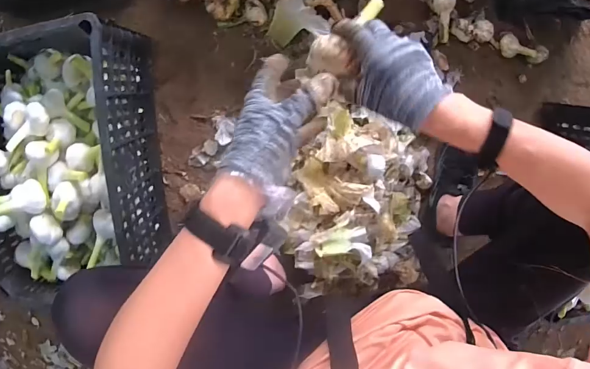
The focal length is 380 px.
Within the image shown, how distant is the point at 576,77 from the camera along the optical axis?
0.716 meters

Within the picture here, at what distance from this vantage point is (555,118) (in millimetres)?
664

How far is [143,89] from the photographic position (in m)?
0.628

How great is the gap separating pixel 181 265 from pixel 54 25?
387 mm

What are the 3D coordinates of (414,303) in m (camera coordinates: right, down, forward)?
(0.146, 0.152, 0.438)

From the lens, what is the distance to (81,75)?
20.48 inches

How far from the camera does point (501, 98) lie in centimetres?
68.9

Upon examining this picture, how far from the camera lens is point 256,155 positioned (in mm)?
309

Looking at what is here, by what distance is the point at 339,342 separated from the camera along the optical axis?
1.442 ft

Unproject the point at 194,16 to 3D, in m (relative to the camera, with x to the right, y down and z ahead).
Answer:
(-0.189, -0.305, 0.625)

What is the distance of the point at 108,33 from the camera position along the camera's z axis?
18.11 inches

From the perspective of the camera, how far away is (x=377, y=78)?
1.139 ft

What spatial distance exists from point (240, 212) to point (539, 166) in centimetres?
27.5

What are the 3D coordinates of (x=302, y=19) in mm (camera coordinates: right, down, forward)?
(13, -274, 584)
